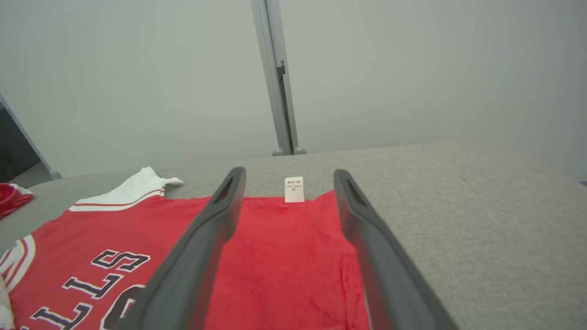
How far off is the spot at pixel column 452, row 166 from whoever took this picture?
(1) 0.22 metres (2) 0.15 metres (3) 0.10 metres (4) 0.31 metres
4
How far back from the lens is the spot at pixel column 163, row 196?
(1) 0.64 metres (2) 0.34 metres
2
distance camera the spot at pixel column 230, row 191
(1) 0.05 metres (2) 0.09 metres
2
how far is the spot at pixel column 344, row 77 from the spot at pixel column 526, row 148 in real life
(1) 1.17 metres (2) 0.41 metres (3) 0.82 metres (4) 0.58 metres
4
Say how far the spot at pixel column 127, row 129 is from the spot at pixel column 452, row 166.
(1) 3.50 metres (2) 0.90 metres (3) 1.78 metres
2
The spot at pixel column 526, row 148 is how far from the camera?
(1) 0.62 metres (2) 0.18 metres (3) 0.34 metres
1
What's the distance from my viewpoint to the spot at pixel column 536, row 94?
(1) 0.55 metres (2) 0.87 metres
1
